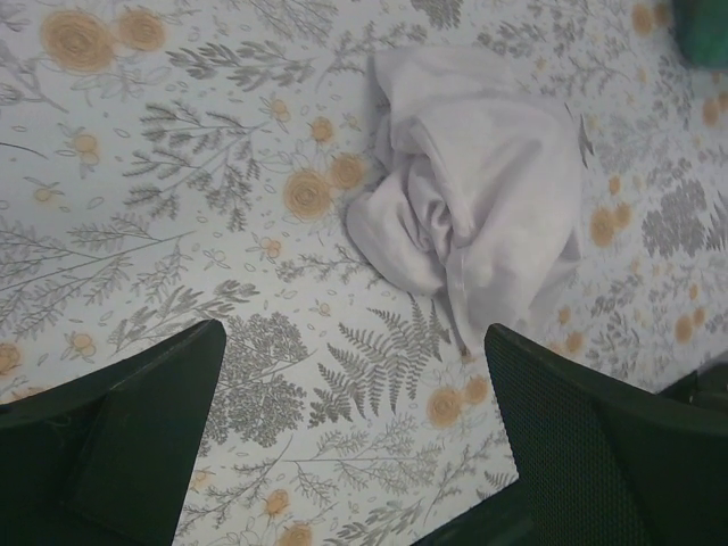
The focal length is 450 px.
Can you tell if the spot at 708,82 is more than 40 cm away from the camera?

Yep.

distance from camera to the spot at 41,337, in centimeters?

Around 28.4 cm.

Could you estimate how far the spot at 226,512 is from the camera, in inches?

Around 13.4 in.

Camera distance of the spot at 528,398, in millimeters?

Around 111 mm.

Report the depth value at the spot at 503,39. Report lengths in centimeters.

Around 44.5 cm.

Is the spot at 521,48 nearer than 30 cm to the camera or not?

Nope.

